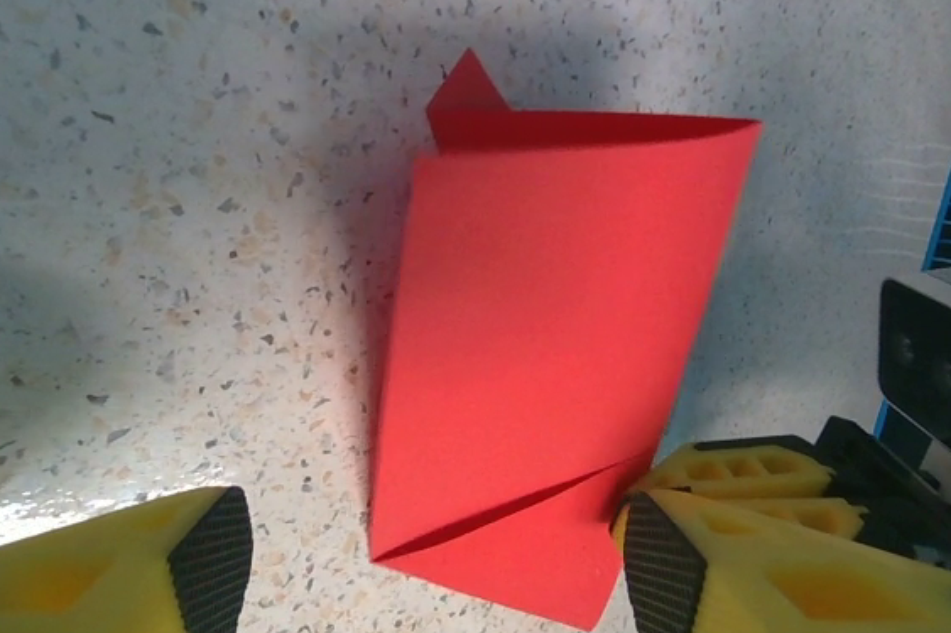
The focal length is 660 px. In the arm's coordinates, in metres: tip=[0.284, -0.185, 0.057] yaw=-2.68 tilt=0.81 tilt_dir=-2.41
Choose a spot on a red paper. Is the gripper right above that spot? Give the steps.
Red paper: pixel (568, 230)
Going straight down, the gripper lands at: (258, 409)
Error right in the picture ~ 0.055 m
Error up in the picture ~ 0.031 m
Picture right, in the arm's axes = (cos(yaw), sin(yaw)) = (cos(-2.68), sin(-2.68)) = (-0.895, -0.445)
Picture up, in the arm's axes = (-sin(yaw), cos(yaw)) = (0.445, -0.895)
Move = error right * picture right + error up * picture up = 0.055 * (-0.895, -0.445) + 0.031 * (0.445, -0.895) = (-0.035, -0.052) m
Target = tip + move = (0.284, -0.185) + (-0.035, -0.052) = (0.249, -0.237) m
Distance to move = sqrt((-0.035)**2 + (-0.052)**2) = 0.063 m
Lined up (within 0.02 m)? 0.063 >= 0.02, so no
